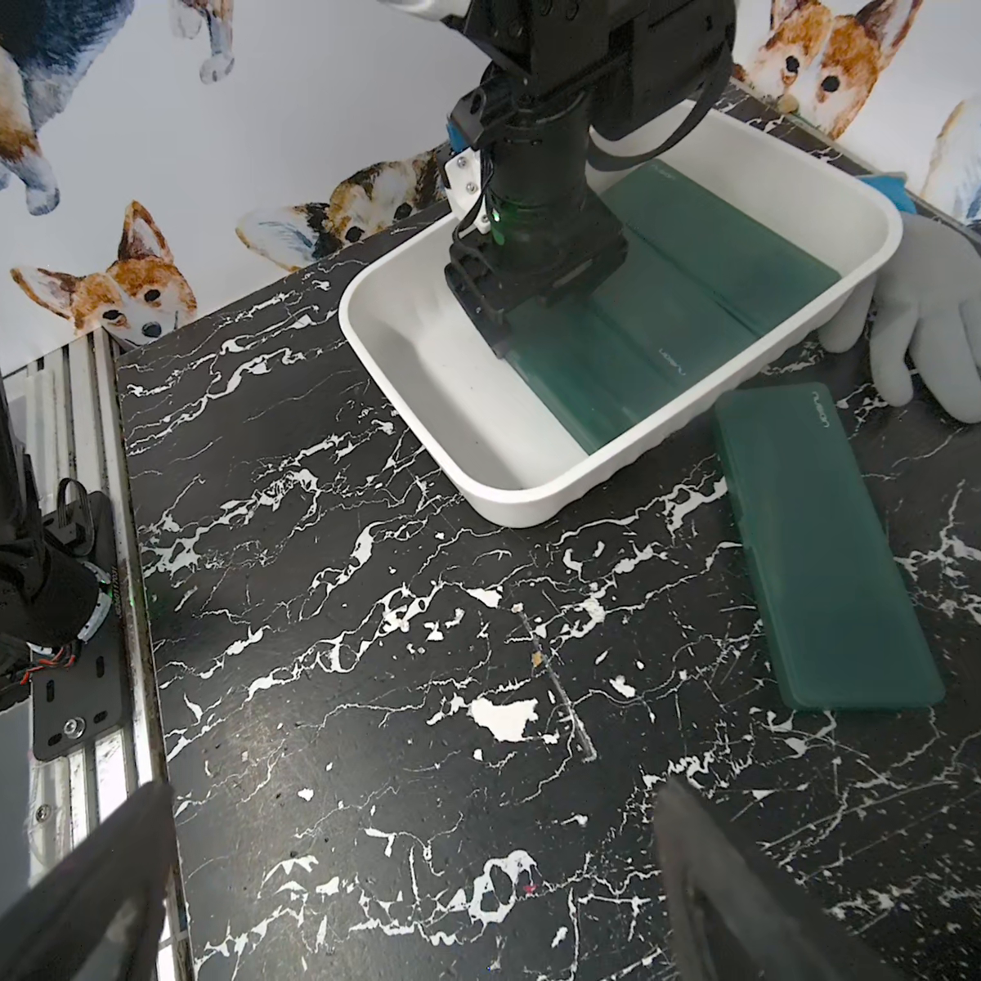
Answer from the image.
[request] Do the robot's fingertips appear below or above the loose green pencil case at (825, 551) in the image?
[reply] The robot's fingertips appear below the loose green pencil case at (825, 551) in the image.
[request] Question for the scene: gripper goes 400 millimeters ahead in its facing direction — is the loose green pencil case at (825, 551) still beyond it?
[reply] nope
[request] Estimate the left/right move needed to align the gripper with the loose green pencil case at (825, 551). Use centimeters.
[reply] Lining my fingers up with the loose green pencil case at (825, 551) takes a sideways move of 24.0 centimeters to the right.
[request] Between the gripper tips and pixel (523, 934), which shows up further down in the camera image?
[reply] In the camera image, pixel (523, 934) appears further down.
